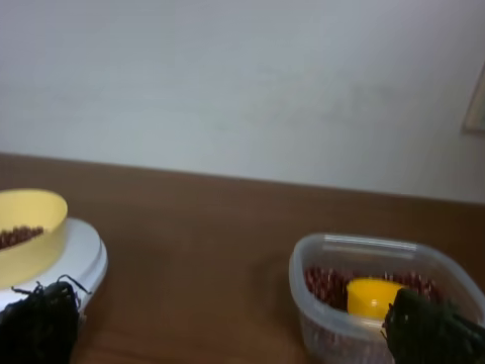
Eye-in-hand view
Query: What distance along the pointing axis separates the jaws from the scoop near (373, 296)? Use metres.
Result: approximately 0.145 metres
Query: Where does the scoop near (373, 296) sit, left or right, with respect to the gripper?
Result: right
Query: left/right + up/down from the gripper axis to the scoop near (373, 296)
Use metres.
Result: right 0.117 metres, down 0.137 metres
